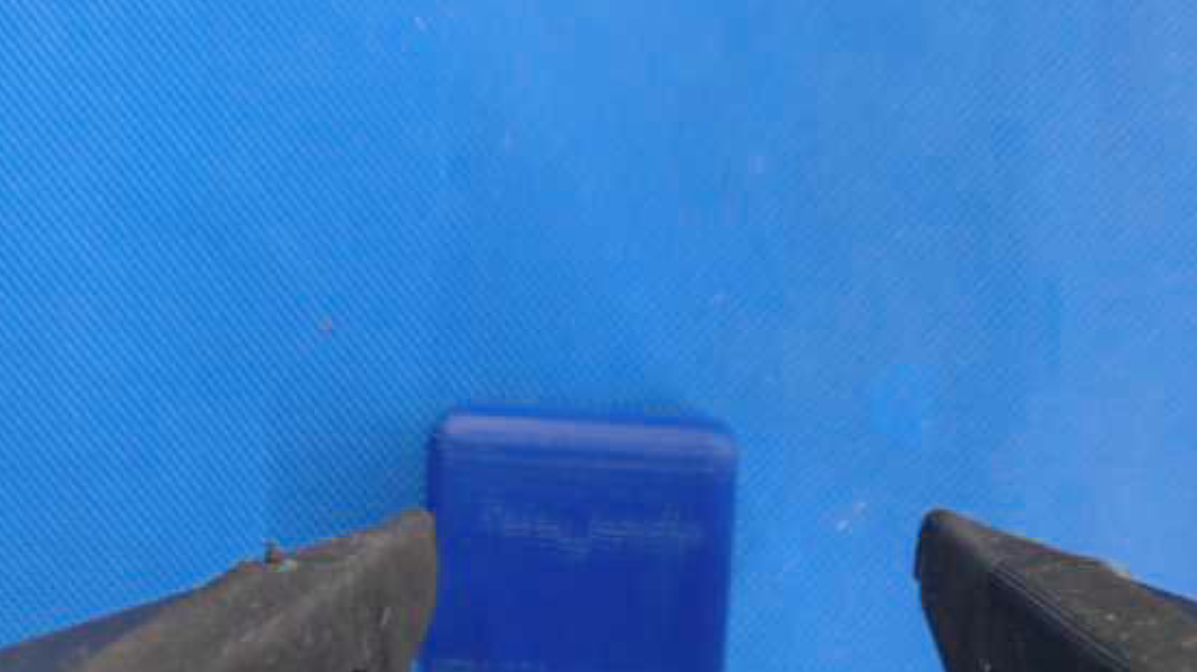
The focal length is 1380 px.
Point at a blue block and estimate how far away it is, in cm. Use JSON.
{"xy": [584, 530], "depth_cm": 16.8}
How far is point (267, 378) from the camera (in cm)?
20.6
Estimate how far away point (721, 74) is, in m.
0.207
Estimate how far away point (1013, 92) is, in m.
0.208
